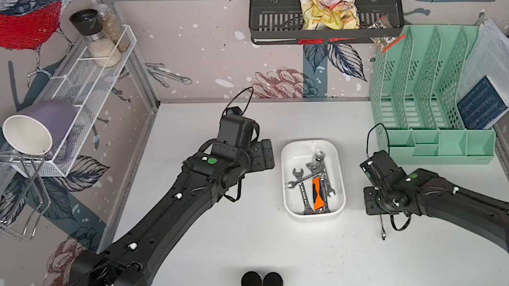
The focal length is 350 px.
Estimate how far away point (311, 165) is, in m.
1.042
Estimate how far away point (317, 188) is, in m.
0.991
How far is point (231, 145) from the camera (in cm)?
63.8
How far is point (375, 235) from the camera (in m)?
0.918
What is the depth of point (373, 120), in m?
1.174
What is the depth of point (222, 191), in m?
0.601
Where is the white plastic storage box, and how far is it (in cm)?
(313, 173), 102.5 cm
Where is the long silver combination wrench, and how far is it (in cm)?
(307, 211), 96.2 cm
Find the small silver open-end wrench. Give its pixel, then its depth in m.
(294, 184), 1.005 m
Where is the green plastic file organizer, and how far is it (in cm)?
(415, 120), 117.9 cm
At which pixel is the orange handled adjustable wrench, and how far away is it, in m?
(319, 202), 0.967 m
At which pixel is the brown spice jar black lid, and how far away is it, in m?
(251, 282), 0.746 m
